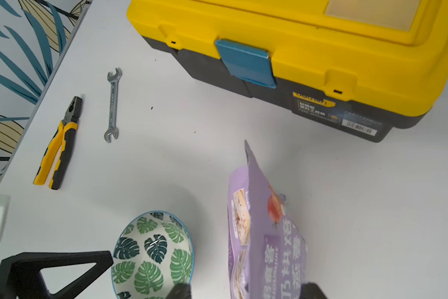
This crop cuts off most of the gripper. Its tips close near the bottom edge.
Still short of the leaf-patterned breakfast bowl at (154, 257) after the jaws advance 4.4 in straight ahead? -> yes
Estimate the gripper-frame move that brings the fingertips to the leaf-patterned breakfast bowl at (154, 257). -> It's 5.4 in left, 8.4 in down and 8.2 in forward in the gripper's frame.
